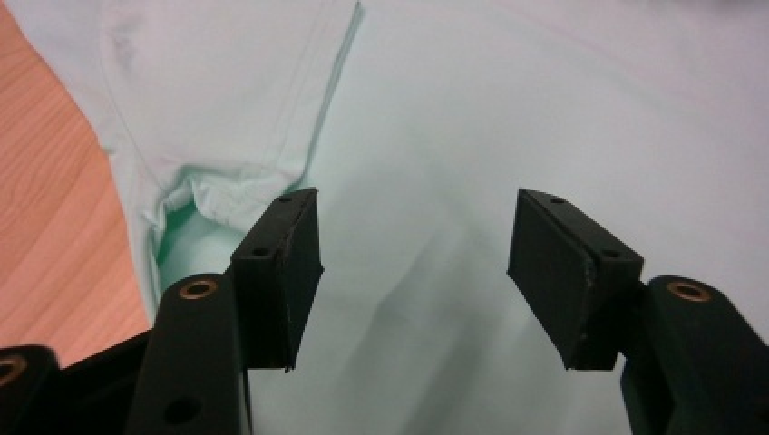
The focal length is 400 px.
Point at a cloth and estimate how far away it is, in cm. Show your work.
Position in the image: (198, 78)
Opposite edges: (106, 148), (346, 39)
Apparent size = √((346 − 106)² + (148 − 39)²) = 264 px
Actual size ≈ 11.8 cm
Distance from the camera = focal length × actual size ÷ apparent size = 400 × 11.8 ÷ 264 = 17.9 cm
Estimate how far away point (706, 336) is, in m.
0.058
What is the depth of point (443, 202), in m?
0.147
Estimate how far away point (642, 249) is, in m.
0.133
